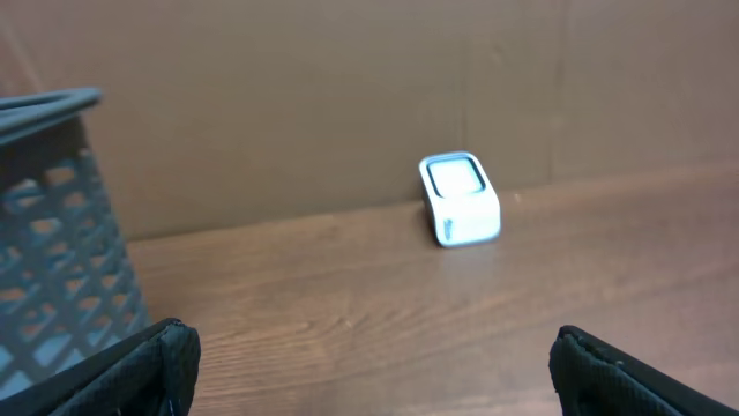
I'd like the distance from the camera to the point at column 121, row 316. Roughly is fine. 32 centimeters.
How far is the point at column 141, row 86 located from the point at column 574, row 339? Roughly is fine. 65 centimeters.
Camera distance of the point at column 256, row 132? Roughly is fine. 60 centimeters.
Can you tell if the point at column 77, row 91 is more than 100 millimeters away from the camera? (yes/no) Yes.
